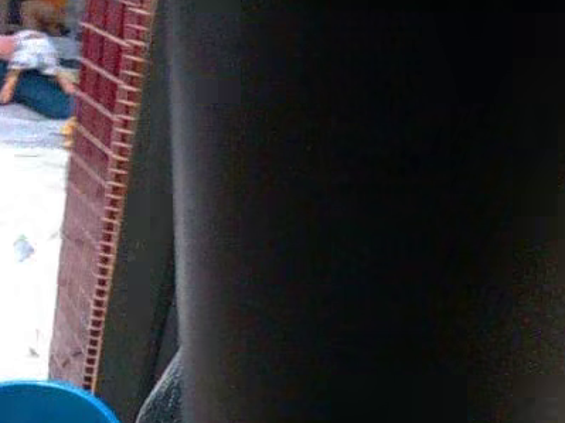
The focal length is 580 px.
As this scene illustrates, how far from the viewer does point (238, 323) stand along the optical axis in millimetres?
70

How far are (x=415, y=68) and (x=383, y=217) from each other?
0.050ft

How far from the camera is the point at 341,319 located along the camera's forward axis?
0.06 meters

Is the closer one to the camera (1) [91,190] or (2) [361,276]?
(2) [361,276]

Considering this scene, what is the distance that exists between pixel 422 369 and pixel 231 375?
0.078 feet

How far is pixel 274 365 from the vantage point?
68mm

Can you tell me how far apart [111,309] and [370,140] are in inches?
33.52

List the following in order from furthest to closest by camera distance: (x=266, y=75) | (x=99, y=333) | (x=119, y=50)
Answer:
(x=99, y=333) → (x=119, y=50) → (x=266, y=75)

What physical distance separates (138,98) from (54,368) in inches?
21.40

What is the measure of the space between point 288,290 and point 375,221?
1.2 cm

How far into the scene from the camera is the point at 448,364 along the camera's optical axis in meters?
0.07

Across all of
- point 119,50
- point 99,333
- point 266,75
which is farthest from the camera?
point 99,333

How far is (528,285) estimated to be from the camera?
6.3 centimetres

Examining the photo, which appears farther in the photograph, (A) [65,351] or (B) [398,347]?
(A) [65,351]

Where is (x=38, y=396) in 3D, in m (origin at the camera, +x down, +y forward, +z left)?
(0.269, 0.799, 0.354)

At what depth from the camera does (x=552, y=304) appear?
65mm

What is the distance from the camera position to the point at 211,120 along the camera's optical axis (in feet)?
0.21

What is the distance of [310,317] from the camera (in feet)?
0.21

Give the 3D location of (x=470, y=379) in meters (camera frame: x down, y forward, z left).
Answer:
(0.019, 0.066, -0.021)

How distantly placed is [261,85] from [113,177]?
73.7 centimetres

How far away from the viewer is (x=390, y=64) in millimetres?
60

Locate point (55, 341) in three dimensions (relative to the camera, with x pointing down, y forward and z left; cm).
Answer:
(22.6, 96.3, 39.3)

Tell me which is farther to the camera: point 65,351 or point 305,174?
point 65,351
